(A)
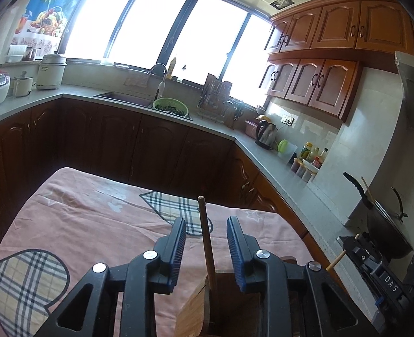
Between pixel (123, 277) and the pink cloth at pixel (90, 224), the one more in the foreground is pixel (123, 277).
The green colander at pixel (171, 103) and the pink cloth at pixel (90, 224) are 4.6 ft apart.
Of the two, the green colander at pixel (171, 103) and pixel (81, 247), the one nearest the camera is pixel (81, 247).
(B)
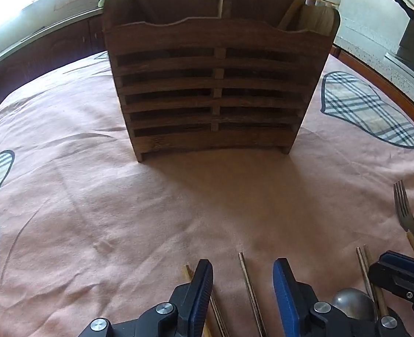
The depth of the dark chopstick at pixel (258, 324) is 0.4 ft.
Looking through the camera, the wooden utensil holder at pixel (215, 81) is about 0.5 ft away.
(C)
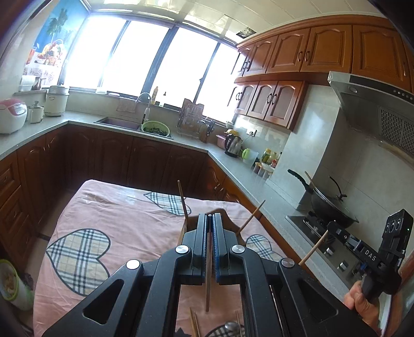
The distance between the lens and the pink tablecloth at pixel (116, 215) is 1.5 ft.
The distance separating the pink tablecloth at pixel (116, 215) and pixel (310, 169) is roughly 3.7 ft.
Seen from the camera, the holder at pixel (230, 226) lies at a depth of 1.3 ft.
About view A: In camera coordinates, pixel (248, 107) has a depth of 6.3 ft.
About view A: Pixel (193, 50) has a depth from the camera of 5.4 ft.
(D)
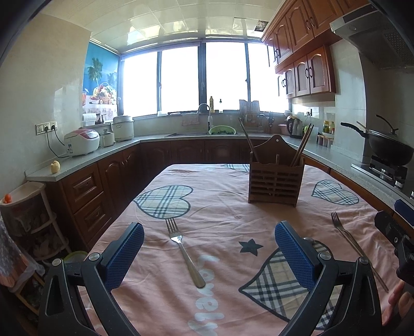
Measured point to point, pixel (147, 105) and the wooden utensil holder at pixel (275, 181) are 8.0 ft apart.
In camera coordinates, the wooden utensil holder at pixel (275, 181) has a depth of 1.3 ft.
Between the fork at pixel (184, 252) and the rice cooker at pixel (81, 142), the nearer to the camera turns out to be the fork.
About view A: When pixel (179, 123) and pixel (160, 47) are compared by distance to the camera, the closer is pixel (179, 123).
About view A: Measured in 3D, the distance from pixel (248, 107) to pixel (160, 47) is 4.0 ft.
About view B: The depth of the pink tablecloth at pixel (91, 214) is 0.5 ft.
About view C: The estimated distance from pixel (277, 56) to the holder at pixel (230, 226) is 4.9 ft.
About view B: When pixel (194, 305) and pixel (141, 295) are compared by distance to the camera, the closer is pixel (194, 305).
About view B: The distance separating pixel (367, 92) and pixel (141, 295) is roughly 1.4 ft.
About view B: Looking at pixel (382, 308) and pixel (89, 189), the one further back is pixel (89, 189).
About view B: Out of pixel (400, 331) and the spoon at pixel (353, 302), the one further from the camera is the spoon at pixel (353, 302).
